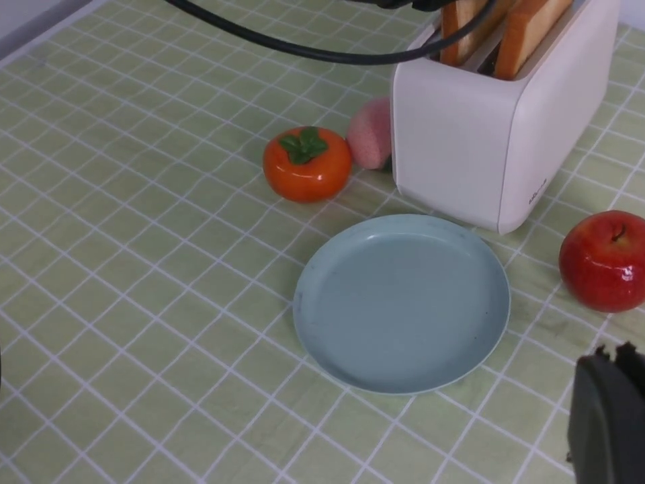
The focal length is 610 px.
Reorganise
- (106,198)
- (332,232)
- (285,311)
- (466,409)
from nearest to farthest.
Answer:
(466,409)
(285,311)
(332,232)
(106,198)

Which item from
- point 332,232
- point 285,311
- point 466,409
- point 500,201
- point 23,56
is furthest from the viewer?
point 23,56

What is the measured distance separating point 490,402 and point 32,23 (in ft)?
2.921

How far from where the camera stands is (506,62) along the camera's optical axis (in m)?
0.453

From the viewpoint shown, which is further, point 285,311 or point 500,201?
point 285,311

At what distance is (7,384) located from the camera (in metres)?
0.562

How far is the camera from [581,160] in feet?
2.032

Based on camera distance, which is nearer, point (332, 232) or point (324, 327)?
point (324, 327)

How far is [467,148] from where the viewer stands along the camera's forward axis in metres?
0.491

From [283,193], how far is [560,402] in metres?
0.326

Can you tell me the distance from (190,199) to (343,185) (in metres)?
0.175

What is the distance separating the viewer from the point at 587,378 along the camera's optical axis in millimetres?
90

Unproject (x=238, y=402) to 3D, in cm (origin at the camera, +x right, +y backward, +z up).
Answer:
(-6.9, -50.9, -13.3)

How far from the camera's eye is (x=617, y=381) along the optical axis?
0.085 meters

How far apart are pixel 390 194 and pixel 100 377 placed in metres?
0.322

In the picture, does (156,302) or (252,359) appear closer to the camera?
(252,359)

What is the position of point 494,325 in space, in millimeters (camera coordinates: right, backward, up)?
(144, -502, -70)

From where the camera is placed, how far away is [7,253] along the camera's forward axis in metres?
0.674

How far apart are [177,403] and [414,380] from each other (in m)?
0.199

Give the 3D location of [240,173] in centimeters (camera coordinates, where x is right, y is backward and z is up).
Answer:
(-9.1, -69.4, 7.6)

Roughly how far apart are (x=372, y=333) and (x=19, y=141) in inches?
21.58

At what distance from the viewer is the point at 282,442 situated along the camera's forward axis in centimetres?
47.9

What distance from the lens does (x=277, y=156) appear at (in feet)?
2.008
